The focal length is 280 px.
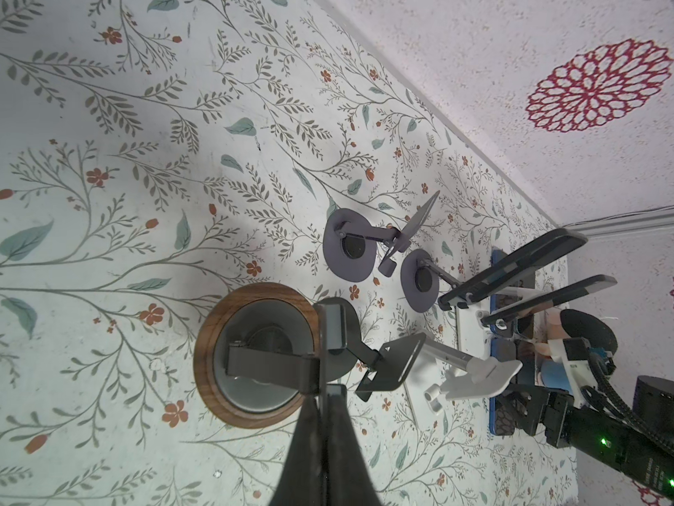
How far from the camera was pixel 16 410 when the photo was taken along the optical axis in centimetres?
17.0

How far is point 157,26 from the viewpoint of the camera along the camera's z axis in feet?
0.802

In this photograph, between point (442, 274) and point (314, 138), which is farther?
point (442, 274)

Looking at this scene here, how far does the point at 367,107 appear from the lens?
396 millimetres

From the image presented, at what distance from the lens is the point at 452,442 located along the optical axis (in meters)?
0.418

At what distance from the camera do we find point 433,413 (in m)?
0.401

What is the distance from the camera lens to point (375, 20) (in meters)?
0.417

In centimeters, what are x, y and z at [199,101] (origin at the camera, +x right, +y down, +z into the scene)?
(-13.0, -13.3, 25.9)

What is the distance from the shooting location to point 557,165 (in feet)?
2.088

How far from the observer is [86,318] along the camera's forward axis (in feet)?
0.638

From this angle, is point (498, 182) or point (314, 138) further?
point (498, 182)

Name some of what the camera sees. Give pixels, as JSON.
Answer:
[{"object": "phone stand", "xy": [335, 326]}]

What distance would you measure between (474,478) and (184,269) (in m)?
0.501

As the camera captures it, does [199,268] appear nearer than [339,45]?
Yes

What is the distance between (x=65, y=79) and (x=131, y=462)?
0.271 m

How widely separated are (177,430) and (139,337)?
0.076 m

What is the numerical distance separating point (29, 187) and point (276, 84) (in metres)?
0.233

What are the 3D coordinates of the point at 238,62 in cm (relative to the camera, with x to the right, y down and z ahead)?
(-10.2, -18.5, 28.7)
